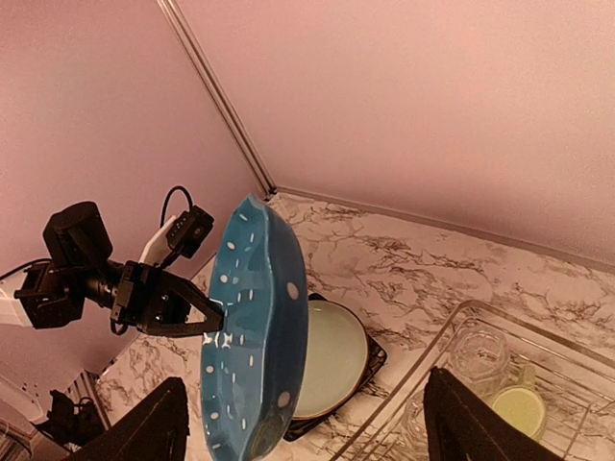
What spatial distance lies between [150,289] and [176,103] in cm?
58.7

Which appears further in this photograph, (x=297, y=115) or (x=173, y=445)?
(x=297, y=115)

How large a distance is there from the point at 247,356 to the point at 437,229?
472 mm

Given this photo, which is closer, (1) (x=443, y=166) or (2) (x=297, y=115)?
(1) (x=443, y=166)

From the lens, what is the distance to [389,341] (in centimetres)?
46.8

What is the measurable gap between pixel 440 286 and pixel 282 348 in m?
0.43

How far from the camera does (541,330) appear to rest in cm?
36.6

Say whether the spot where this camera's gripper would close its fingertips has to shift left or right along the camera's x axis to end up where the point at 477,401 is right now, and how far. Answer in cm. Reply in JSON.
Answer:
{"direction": "right", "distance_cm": 4.3}

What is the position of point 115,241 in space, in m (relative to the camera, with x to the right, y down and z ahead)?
(-0.433, 0.032, 0.695)

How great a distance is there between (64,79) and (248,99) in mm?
434

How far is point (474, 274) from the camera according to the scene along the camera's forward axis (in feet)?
1.59

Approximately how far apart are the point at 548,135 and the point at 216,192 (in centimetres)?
76.4

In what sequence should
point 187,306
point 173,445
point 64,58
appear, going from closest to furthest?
point 173,445
point 187,306
point 64,58

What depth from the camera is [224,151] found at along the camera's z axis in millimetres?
858

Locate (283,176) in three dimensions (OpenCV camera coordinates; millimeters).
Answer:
(-44, -141, 894)

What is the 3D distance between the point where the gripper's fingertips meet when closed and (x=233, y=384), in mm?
174

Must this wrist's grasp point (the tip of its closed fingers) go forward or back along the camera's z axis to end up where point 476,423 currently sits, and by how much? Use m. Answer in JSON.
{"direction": "back", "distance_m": 0.033}

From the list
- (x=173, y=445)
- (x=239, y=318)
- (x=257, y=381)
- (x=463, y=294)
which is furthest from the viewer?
(x=463, y=294)

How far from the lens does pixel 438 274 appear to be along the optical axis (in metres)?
0.52

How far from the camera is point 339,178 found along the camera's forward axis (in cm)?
73.9

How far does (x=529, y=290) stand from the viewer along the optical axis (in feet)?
1.37

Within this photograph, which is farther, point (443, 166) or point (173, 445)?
point (443, 166)

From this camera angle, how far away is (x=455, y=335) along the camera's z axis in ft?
1.40

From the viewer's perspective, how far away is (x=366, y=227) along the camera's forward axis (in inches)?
26.33

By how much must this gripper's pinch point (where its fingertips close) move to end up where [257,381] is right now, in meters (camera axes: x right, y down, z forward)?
(-0.021, 0.016, 0.039)

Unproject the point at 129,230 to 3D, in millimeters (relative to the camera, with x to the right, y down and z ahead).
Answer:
(-405, 7, 715)

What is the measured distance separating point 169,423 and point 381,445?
38.8 cm
